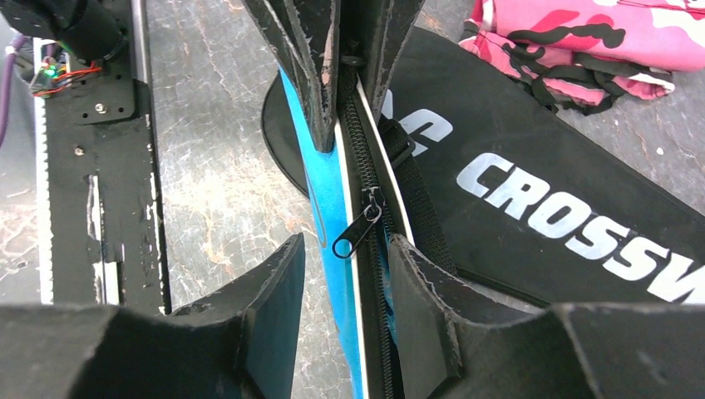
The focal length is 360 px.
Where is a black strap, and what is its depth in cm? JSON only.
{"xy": [429, 240], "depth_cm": 17.3}
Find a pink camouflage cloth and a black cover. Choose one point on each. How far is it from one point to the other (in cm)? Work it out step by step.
Pink camouflage cloth: pixel (589, 50), depth ≈ 36.6 cm
Black cover: pixel (507, 255), depth ≈ 36.9 cm
Difference across the image ≈ 22.7 cm
Depth difference = 36.9 - 36.6 = 0.3 cm
Total distance = sqrt(difference across the image^2 + depth difference^2) = sqrt(22.7^2 + 0.3^2) = 22.7 cm
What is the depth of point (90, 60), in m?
0.40
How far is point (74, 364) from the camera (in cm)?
3.1
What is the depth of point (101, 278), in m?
0.38
